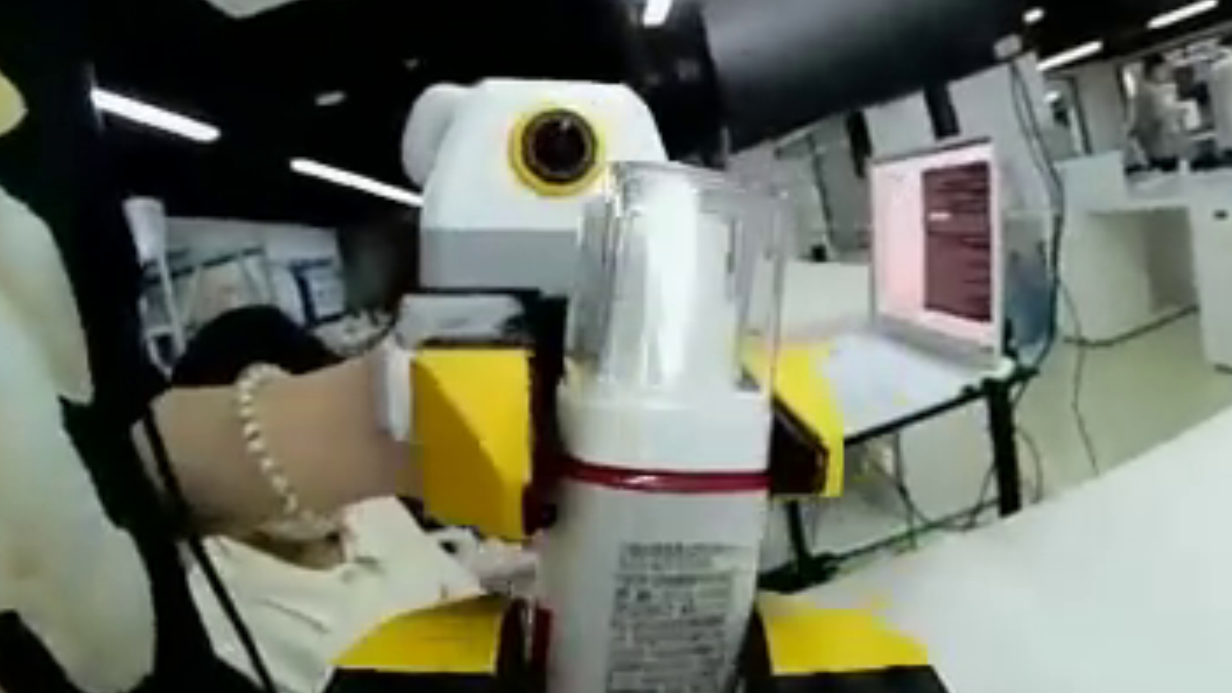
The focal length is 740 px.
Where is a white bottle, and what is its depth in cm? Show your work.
Location: (673, 299)
Edges: (547, 537), (756, 557)
Span in the image = √((756 - 547)² + (557 - 537)²) = 210 px
Actual span ≈ 2.7 cm
Distance from the camera = focal length × actual span / span in the image = 740 × 2.7 / 210 = 9.5 cm
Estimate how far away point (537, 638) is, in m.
0.094
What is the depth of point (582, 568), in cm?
8.9
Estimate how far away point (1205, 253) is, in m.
2.356
